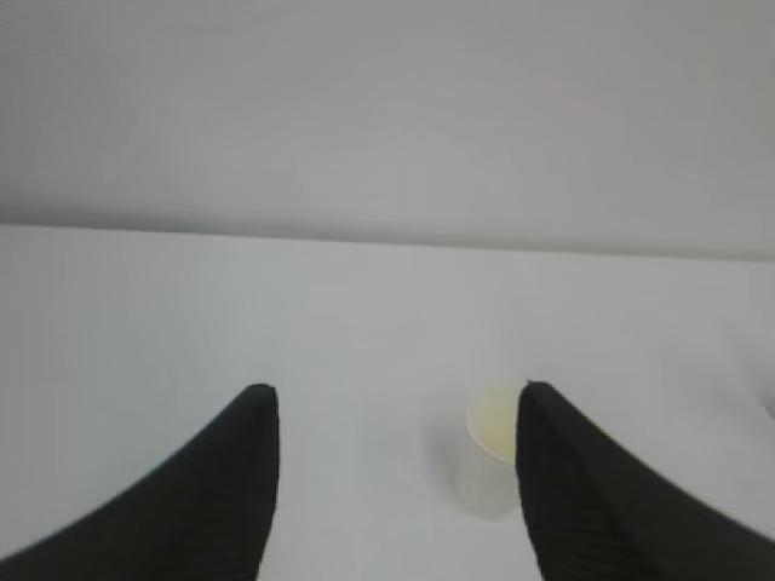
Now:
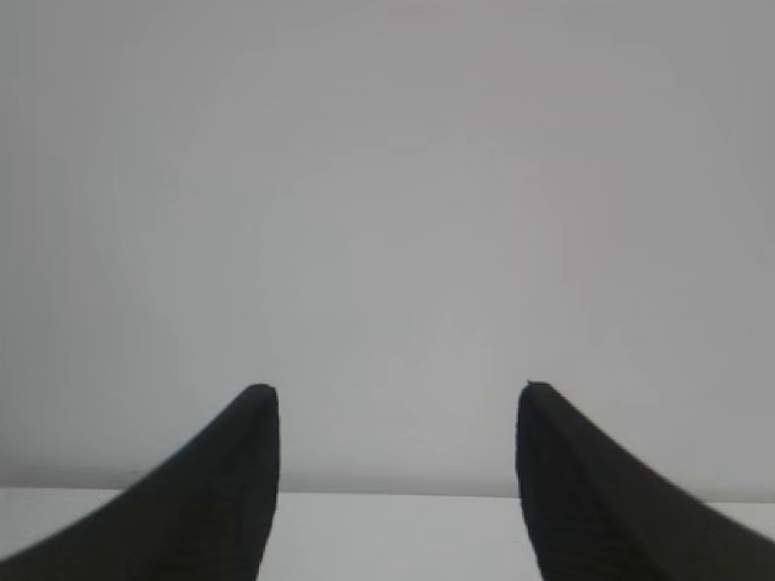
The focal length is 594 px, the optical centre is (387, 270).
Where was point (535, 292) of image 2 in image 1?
[484, 53]
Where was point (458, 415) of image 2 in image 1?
[406, 176]
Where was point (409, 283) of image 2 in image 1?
[363, 39]
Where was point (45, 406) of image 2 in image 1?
[11, 152]
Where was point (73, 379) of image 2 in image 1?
[35, 126]
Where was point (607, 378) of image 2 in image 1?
[542, 143]
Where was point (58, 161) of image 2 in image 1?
out of view
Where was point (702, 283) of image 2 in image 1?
[639, 50]
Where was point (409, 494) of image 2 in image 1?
[360, 247]
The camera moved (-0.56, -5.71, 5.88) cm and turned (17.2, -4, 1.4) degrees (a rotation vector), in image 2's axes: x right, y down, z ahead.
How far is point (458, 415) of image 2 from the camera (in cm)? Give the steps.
In image 1: (406, 176)
Lens distortion: small
Without the rotation = (406, 176) rotated by (-17.2, 4, -1.4) degrees = (448, 355)
Parallax in y = 355 - 415 = -60 px
Pixels from centre = 355 - 270 = 85 px
Depth = (focal length * move down - pixels from centre * move ahead) / parallax = (594 * (-5.71) - 85 * 5.88) / (-60) = (-3391.74 - 499.8) / (-60) = -3891.54 / (-60) = 64.9 cm
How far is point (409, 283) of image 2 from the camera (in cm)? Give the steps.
In image 1: (363, 39)
Lens distortion: small
Without the rotation = (363, 39) rotated by (-17.2, 4, -1.4) degrees = (402, 228)
Parallax in y = 228 - 283 = -55 px
Pixels from centre = 228 - 270 = -42 px
Depth = (focal length * move down - pixels from centre * move ahead) / parallax = (594 * (-5.71) - (-42) * 5.88) / (-55) = (-3391.74 - (-246.96)) / (-55) = -3144.78 / (-55) = 57.2 cm
